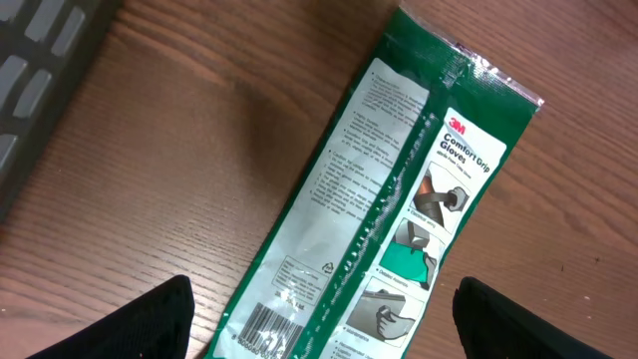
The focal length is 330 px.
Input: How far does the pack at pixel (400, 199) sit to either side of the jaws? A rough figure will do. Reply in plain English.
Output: Around 6 cm right.
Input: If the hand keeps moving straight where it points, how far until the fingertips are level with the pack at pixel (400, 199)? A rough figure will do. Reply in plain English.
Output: Looks like 13 cm.
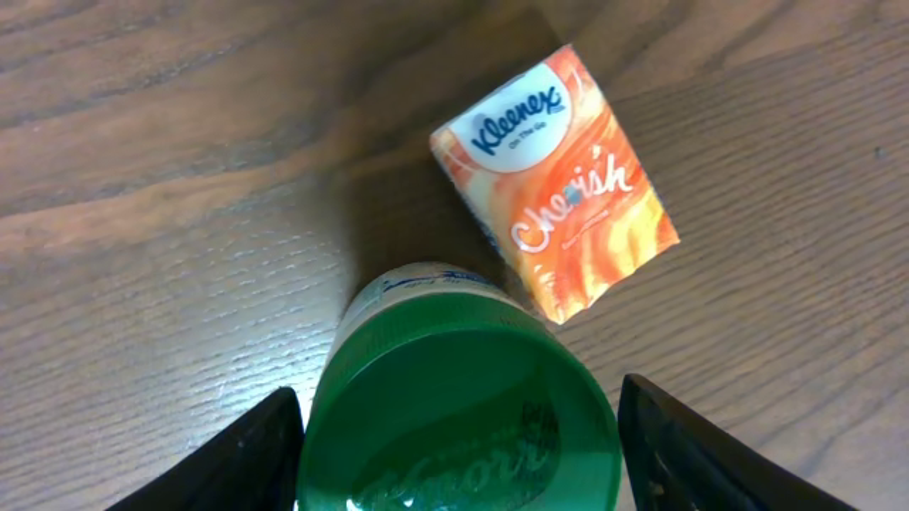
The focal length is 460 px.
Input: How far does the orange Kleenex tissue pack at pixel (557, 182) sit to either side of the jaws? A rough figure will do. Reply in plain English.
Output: Around 3 cm right.
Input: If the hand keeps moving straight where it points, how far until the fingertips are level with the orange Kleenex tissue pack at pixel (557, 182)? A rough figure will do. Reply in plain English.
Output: Looks like 7 cm.
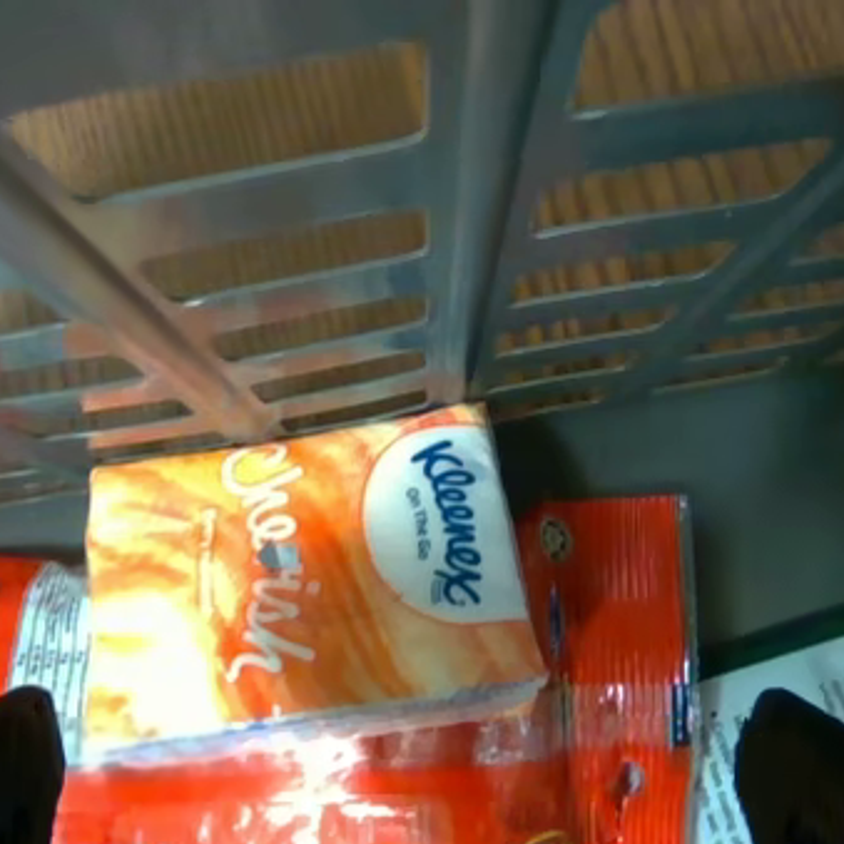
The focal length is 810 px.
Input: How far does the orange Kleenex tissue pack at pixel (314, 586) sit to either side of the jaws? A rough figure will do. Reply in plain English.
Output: Around 1 cm left.
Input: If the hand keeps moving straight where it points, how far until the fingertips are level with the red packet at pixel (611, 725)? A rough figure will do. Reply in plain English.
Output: Looks like 5 cm.
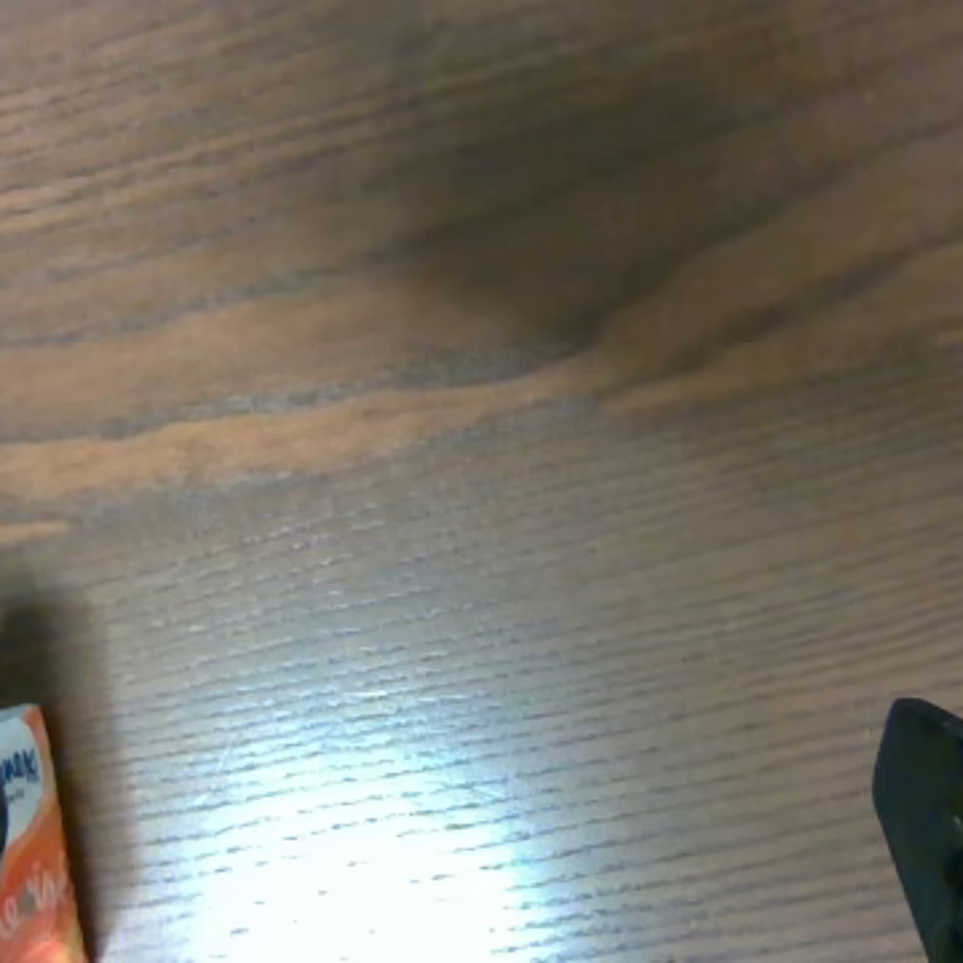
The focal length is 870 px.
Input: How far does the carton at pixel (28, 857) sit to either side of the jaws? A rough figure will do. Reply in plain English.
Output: Around 9 cm left.
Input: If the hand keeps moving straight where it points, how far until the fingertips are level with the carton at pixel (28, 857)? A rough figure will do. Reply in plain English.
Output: Looks like 7 cm.
